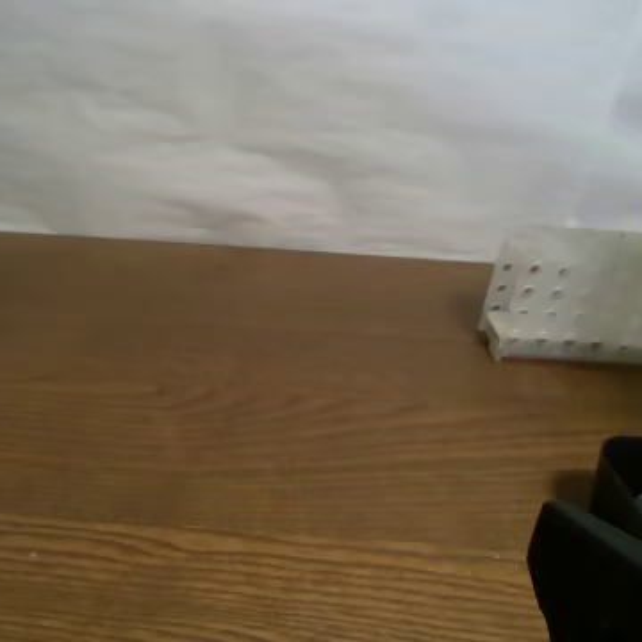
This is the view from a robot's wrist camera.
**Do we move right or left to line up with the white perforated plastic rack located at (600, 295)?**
right

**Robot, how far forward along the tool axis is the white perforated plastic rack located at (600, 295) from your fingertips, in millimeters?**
347 millimeters

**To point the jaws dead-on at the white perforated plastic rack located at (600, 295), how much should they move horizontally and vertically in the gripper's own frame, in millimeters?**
right by 249 millimeters and down by 103 millimeters

